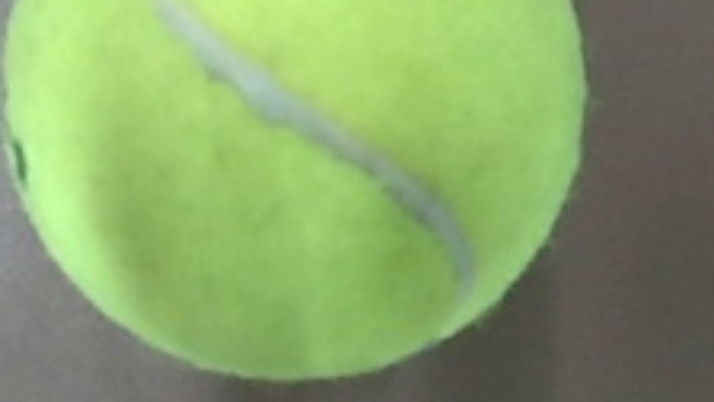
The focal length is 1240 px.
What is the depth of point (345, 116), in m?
0.122
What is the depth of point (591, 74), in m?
0.174
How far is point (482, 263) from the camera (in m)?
0.133
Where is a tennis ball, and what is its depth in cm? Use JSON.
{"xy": [301, 90], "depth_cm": 12.1}
